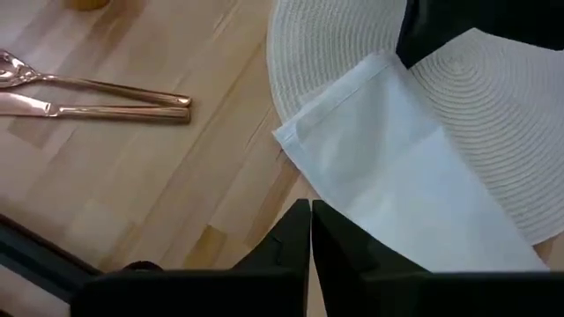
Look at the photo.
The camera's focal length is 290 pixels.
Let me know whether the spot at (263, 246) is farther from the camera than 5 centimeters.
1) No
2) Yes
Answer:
2)
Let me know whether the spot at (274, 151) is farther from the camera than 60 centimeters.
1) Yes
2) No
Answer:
2)
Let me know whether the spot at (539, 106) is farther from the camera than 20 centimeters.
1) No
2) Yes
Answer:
2)
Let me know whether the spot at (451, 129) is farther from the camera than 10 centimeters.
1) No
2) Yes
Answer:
2)
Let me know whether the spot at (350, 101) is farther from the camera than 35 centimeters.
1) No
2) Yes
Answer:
1)
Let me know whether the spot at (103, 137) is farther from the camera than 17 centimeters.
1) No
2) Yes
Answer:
2)
